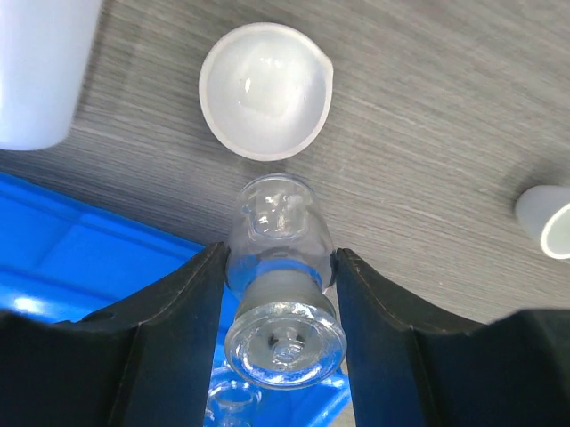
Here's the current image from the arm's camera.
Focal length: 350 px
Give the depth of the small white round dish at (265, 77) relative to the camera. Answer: roughly 6.8 inches
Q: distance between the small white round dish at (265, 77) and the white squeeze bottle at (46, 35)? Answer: roughly 3.6 inches
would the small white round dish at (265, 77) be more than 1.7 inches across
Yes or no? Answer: yes
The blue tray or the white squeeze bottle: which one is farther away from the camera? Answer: the blue tray
